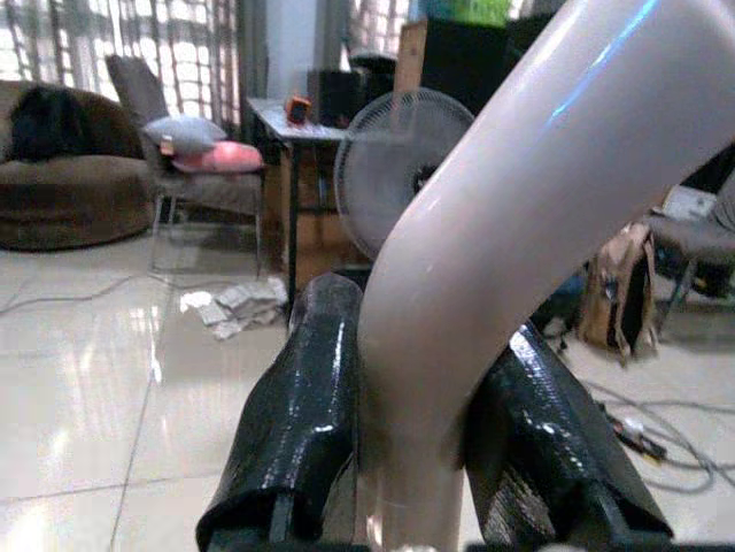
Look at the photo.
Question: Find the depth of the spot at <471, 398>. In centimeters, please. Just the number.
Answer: 7.0

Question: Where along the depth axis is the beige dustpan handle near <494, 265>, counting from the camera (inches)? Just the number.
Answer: 2.3

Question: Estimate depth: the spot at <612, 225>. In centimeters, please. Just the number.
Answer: 6.5

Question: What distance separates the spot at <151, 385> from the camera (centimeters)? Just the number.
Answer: 122.0

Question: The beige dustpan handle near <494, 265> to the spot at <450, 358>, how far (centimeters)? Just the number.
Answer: 1.4

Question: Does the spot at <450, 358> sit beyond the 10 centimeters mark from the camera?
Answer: No

